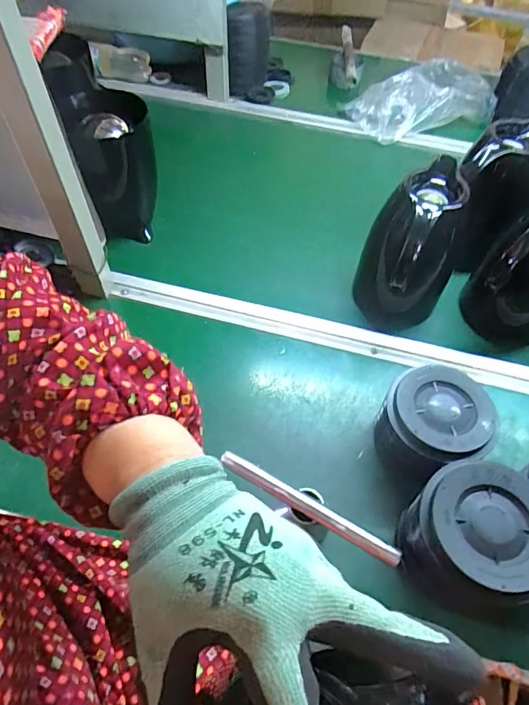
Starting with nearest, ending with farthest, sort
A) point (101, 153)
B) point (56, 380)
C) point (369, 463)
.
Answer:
1. point (56, 380)
2. point (369, 463)
3. point (101, 153)

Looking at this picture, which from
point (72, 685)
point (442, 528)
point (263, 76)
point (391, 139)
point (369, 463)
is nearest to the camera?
point (72, 685)

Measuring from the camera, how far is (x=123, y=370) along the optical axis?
0.28 m

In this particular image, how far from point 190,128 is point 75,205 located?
1.860ft

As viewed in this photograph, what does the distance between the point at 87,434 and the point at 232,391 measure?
36.4 centimetres

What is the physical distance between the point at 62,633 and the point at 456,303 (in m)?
0.62

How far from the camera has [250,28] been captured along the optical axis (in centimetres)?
102.1

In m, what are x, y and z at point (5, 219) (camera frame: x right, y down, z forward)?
(-0.373, -0.191, 0.663)

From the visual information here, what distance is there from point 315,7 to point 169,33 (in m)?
1.03

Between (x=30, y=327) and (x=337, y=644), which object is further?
(x=30, y=327)

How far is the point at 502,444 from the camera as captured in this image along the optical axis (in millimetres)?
589

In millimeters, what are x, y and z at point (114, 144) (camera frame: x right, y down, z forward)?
(-204, -282, 624)

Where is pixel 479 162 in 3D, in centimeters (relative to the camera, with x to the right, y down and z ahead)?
(28.7, -25.3, 61.6)

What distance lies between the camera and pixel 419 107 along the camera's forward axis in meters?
0.92

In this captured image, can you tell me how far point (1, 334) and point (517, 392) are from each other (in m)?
0.62

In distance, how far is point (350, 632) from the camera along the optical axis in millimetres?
201

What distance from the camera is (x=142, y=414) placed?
271 millimetres

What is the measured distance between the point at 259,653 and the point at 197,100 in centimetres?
105.5

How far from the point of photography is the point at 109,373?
0.872 feet

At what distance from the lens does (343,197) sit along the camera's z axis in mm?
927

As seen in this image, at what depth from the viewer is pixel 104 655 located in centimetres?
34.9

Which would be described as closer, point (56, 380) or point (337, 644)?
point (337, 644)

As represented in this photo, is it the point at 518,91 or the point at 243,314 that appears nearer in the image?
the point at 243,314
